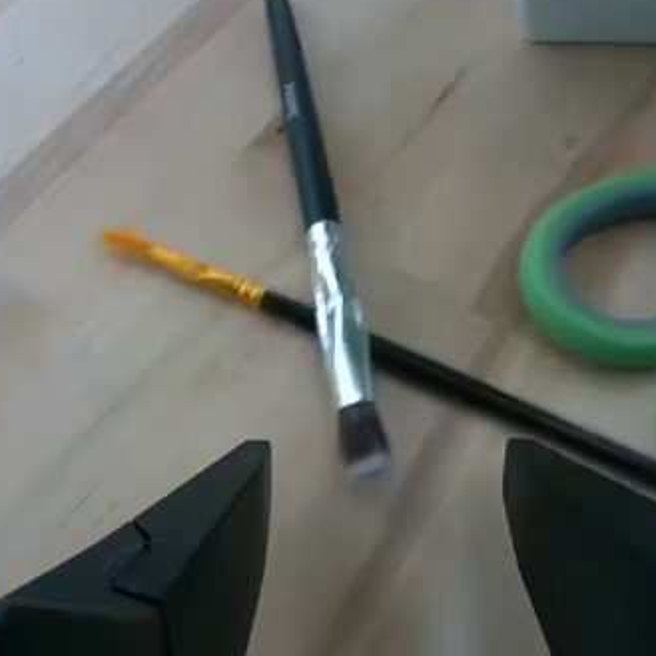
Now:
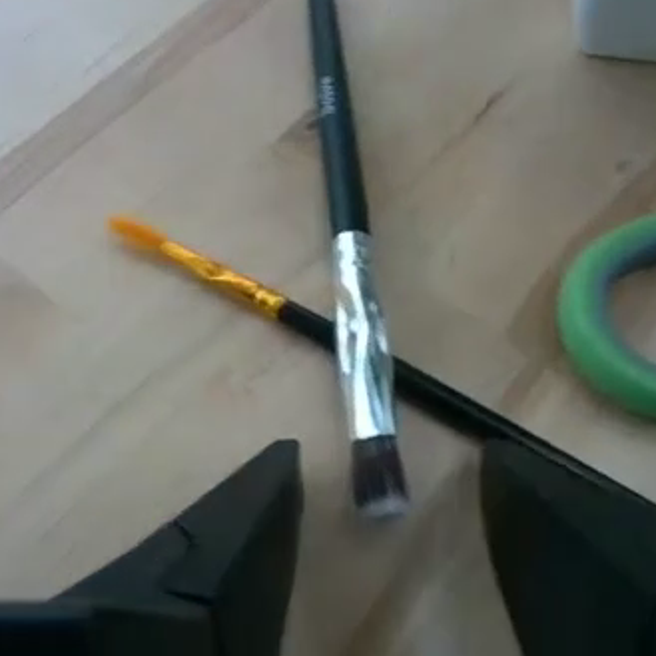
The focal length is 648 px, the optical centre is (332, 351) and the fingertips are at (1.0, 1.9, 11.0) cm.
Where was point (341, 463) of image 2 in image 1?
[328, 431]
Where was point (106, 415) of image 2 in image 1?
[109, 409]
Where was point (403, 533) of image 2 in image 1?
[391, 486]
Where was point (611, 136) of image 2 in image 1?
[558, 115]
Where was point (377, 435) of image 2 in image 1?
[359, 402]
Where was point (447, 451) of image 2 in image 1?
[425, 412]
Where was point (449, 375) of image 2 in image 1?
[423, 344]
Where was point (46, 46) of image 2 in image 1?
[32, 75]
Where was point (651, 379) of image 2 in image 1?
[610, 332]
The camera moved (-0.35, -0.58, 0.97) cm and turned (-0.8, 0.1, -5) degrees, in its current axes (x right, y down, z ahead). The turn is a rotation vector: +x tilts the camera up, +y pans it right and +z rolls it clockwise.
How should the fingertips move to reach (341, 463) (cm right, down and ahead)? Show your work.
Match in image 1: (328, 431)
Lens distortion: small
Corrected for the turn = (328, 431) rotated by (0.8, -0.1, 5) degrees = (320, 421)
Disparity in y = 421 - 463 = -42 px
Pixels from centre = 421 - 351 = 70 px
Depth = (focal length * move down - pixels from centre * move ahead) / disparity = (648 * (-0.58) - 70 * 0.97) / (-42) = (-375.84 - 67.9) / (-42) = -443.74 / (-42) = 10.6 cm
Right of the camera = (x - centre x) * depth / focal length = (341 - 332) * 10.6 / 648 = 0.1 cm
Down from the camera = (y - centre y) * depth / focal length = (463 - 351) * 10.6 / 648 = 1.8 cm
Offset = (right, down, depth) - fingertips = (0.1, 1.8, 10.6) - (1.0, 1.9, 11.0) = (-0.9, -0.1, -0.4) cm
Would closing now pinch that exact spot? yes
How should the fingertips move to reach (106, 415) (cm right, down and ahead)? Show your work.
Match in image 1: (109, 409)
Lens distortion: small
Corrected for the turn = (109, 409) rotated by (0.8, -0.1, 5) degrees = (104, 380)
Disparity in y = 380 - 415 = -35 px
Pixels from centre = 380 - 351 = 29 px
Depth = (focal length * move down - pixels from centre * move ahead) / disparity = (648 * (-0.58) - 29 * 0.97) / (-35) = (-375.84 - 28.13) / (-35) = -403.97 / (-35) = 11.5 cm
Right of the camera = (x - centre x) * depth / focal length = (106 - 332) * 11.5 / 648 = -4.0 cm
Down from the camera = (y - centre y) * depth / focal length = (415 - 351) * 11.5 / 648 = 1.1 cm
Offset = (right, down, depth) - fingertips = (-4.0, 1.1, 11.5) - (1.0, 1.9, 11.0) = (-5.0, -0.8, 0.5) cm
Would closing now pinch that exact spot? no
